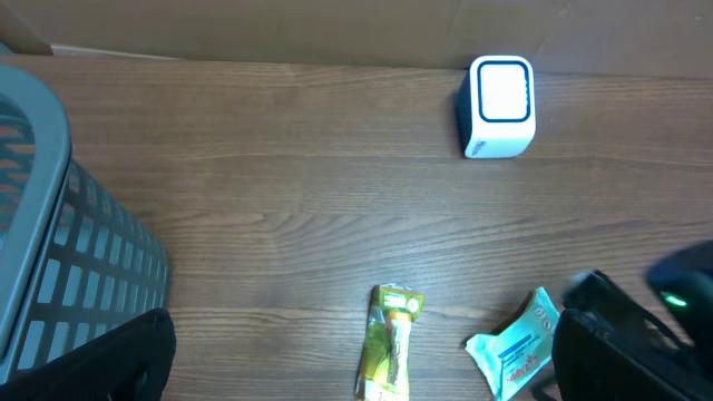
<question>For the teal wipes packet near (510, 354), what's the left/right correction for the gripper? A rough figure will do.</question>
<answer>right by 18 centimeters</answer>
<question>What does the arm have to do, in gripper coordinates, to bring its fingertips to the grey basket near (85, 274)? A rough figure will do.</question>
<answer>left by 20 centimeters, down by 9 centimeters and forward by 14 centimeters</answer>
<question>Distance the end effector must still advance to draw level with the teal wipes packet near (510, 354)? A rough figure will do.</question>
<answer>24 centimeters</answer>
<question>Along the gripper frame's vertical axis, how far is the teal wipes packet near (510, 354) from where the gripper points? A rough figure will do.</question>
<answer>down by 28 centimeters</answer>
